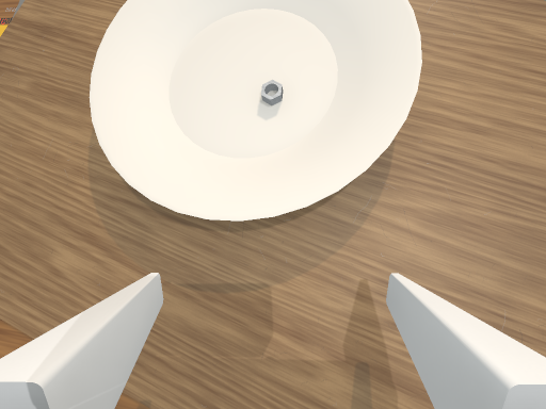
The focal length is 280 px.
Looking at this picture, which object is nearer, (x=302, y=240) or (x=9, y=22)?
(x=302, y=240)

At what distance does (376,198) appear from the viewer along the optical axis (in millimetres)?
163

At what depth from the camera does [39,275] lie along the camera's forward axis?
0.182m

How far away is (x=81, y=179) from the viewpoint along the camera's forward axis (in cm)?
19.5

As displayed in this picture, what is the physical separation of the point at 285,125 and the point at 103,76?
0.410 feet

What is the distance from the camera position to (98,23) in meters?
0.229

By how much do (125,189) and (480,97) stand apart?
0.231 m

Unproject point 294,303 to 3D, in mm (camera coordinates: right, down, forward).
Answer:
(12, 55, 156)

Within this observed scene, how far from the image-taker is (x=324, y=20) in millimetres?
191

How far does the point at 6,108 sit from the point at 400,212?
0.299 m

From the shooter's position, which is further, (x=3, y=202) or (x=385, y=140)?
(x=3, y=202)

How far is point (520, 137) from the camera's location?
0.160 metres

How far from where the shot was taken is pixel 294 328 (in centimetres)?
15.2

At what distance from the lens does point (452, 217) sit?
15.5 cm

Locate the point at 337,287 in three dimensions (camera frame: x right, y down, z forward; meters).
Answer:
(0.036, 0.045, 0.155)

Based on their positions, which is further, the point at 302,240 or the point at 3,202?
the point at 3,202

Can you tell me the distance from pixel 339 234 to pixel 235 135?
0.297 feet

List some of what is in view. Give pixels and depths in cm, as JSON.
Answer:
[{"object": "plate", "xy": [215, 113], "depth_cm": 18.8}, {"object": "nut", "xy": [269, 88], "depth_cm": 18.3}]
